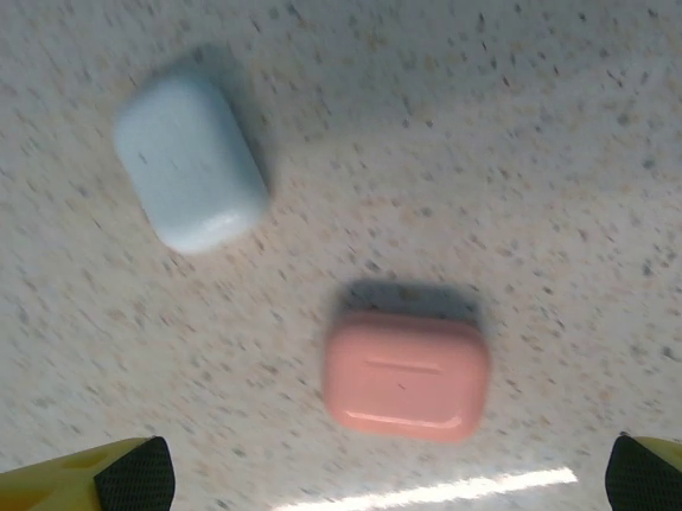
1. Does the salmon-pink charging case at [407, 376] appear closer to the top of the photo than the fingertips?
Yes.
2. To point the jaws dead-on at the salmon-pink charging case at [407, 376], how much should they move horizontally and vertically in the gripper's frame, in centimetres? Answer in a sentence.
In the gripper's own frame, pointing the fingers straight at the salmon-pink charging case at [407, 376] calls for a shift of 0.7 centimetres to the right and 2.5 centimetres down.
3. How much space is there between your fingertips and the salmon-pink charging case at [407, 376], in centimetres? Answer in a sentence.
From the fingertips, the distance to the salmon-pink charging case comes to 6.6 centimetres.
